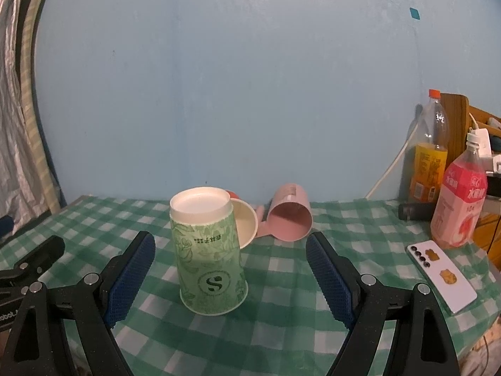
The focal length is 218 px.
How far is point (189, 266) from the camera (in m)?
0.193
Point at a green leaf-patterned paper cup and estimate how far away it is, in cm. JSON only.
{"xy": [209, 251], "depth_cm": 18.7}
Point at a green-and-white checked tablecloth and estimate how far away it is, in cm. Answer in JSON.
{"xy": [374, 248], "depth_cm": 28.0}
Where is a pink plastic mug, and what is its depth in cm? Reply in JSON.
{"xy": [291, 218], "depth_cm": 37.8}
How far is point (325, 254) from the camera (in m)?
0.089
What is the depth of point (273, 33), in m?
0.355
